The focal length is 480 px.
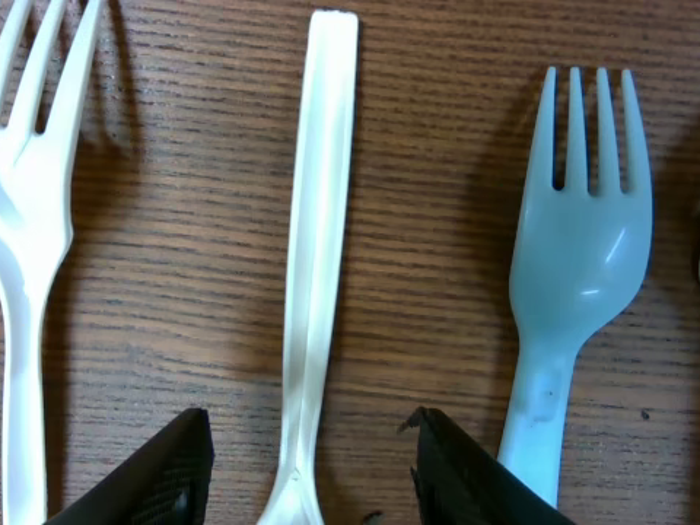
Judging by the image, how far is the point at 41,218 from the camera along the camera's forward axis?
0.086 metres

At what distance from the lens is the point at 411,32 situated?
0.093m

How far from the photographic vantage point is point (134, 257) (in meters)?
0.103

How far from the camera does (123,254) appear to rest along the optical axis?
102mm

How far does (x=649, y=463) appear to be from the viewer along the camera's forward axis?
12.0 cm

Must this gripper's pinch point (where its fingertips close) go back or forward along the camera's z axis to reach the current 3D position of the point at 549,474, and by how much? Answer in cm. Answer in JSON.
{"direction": "forward", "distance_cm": 1.9}

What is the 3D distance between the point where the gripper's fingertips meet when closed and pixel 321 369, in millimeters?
17

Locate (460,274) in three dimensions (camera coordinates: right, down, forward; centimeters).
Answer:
(2.4, 0.3, 10.6)

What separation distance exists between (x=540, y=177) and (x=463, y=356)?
0.143 feet

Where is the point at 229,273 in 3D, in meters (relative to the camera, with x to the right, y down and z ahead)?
(-0.027, 0.002, 0.104)

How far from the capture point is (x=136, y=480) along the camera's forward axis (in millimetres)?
62

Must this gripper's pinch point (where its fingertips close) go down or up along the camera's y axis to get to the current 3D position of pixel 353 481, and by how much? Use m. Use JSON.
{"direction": "down", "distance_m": 0.021}

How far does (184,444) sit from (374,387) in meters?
0.049

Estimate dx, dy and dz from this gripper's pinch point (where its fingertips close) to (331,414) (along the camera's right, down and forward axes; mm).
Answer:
(3, 3, 19)

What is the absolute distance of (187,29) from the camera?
9.1 centimetres

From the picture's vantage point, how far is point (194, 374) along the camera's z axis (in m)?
0.110

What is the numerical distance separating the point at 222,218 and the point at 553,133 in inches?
2.75

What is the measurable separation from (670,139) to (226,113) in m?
0.091

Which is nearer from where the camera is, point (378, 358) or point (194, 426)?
point (194, 426)

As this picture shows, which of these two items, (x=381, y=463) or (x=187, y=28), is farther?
(x=381, y=463)

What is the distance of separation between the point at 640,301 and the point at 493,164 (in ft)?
0.151

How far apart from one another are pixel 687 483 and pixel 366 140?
0.379ft

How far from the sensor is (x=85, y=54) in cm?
8.4

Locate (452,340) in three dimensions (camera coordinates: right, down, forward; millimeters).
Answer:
(23, 18, 110)

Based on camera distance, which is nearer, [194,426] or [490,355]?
[194,426]
